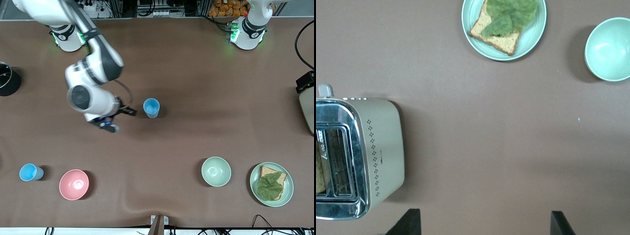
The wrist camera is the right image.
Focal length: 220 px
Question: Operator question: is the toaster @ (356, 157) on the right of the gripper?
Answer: no

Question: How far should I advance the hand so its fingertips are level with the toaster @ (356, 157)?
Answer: around 26.9 centimeters

